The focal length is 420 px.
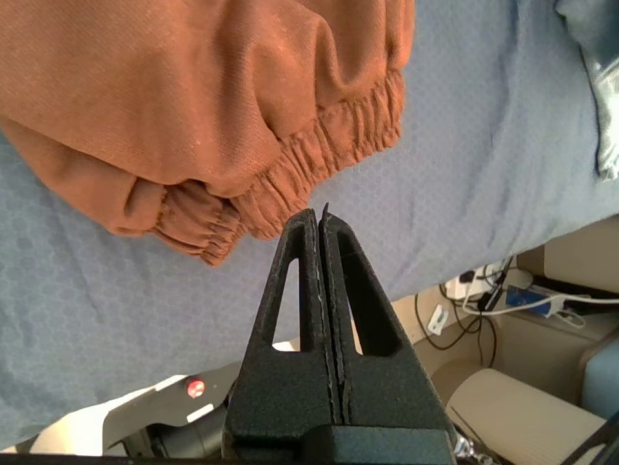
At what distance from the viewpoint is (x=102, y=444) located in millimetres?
559

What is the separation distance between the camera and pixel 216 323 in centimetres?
24.7

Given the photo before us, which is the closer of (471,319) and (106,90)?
(106,90)

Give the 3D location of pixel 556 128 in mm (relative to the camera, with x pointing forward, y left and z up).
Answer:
(409, -230, 97)

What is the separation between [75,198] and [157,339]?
3.80 inches

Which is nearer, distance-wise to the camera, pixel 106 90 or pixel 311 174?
pixel 106 90

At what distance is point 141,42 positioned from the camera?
13.4 centimetres

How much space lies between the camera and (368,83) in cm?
18.8

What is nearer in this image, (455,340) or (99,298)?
(99,298)

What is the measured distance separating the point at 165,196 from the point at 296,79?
0.074 metres

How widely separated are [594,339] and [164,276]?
4.366 ft

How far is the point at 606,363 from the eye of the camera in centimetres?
113.0

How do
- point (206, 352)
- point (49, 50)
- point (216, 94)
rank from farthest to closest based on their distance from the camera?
point (206, 352) → point (216, 94) → point (49, 50)

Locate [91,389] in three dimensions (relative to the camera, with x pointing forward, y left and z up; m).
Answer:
(0.223, 0.122, -0.087)

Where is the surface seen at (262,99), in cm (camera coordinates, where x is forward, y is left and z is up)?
(16.9, 1.9, 5.4)

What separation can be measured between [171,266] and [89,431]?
447mm

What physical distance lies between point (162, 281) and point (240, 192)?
76mm

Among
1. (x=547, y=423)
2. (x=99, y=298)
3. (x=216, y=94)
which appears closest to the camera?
(x=216, y=94)

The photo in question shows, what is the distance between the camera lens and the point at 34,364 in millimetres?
193

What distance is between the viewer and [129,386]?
241mm

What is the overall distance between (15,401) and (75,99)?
155 millimetres

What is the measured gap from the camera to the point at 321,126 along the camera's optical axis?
0.644ft

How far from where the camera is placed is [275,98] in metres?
0.171
